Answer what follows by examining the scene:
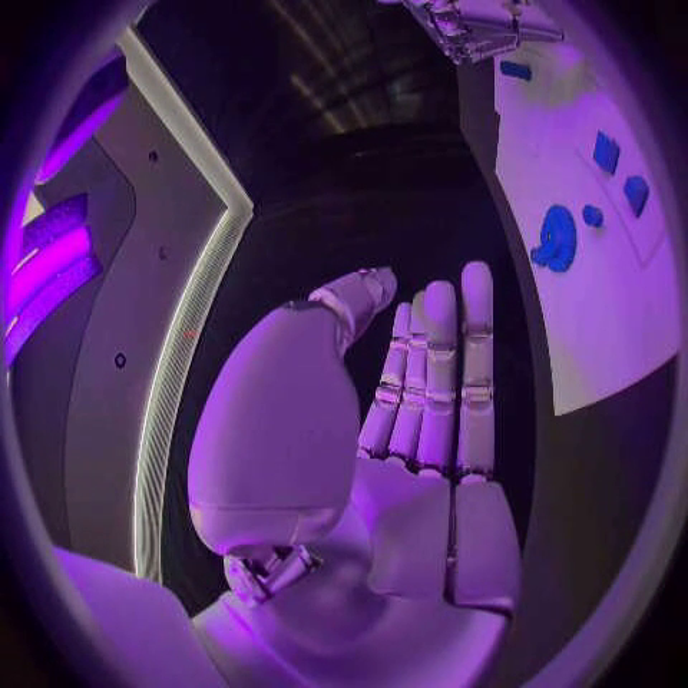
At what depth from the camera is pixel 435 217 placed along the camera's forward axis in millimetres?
660

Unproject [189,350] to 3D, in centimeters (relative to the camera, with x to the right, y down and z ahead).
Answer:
(-111.5, 4.2, 112.4)

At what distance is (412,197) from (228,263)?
1314 millimetres

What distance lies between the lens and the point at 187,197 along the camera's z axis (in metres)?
1.006

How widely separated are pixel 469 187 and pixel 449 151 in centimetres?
25.5

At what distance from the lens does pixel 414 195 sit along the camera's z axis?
730 mm

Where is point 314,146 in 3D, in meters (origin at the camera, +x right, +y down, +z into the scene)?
(-0.196, -0.984, 0.969)

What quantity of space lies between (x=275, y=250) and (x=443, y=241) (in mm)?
891

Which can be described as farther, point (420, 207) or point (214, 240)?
point (214, 240)

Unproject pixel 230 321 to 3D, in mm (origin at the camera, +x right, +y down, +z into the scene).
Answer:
(-700, -104, 1050)

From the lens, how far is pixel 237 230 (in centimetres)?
130.3

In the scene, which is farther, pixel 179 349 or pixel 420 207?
pixel 179 349

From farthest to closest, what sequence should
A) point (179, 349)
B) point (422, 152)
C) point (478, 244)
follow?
point (179, 349) > point (422, 152) > point (478, 244)

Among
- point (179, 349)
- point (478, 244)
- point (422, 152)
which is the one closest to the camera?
point (478, 244)

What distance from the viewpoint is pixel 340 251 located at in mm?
825

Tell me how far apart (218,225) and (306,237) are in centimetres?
87.2

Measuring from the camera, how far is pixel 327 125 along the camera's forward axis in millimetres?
845

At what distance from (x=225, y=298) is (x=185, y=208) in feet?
2.278

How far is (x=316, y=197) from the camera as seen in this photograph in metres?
1.028

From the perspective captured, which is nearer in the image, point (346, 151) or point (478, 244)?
point (478, 244)

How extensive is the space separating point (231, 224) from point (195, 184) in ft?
1.362

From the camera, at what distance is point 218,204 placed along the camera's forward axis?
1.194 metres

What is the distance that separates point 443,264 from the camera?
1.957ft
